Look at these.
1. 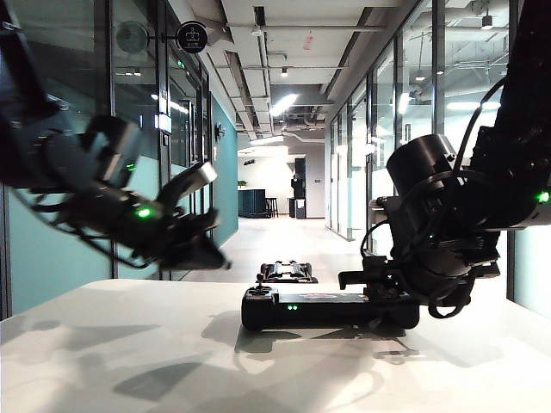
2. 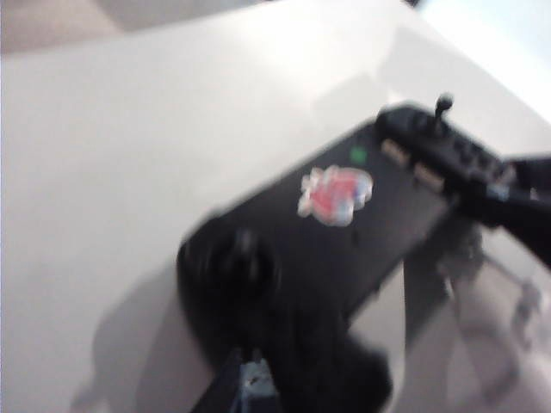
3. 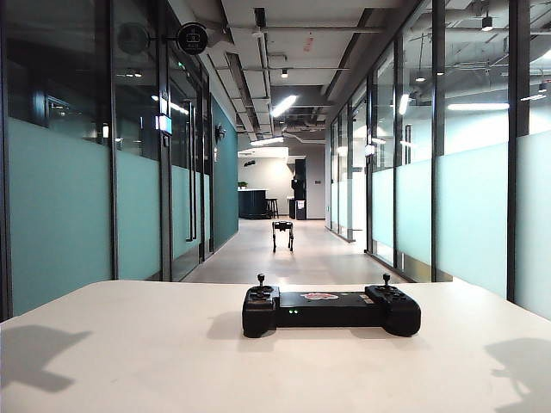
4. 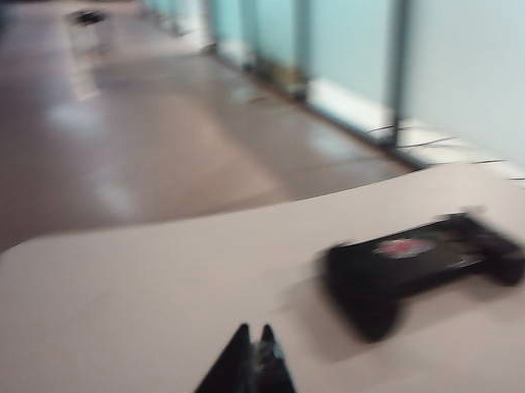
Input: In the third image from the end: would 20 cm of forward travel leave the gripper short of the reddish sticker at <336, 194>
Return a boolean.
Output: false
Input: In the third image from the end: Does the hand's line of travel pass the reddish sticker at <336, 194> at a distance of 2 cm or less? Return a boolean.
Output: false
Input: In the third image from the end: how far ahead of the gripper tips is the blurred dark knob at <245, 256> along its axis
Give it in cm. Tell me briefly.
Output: Roughly 6.9 cm.
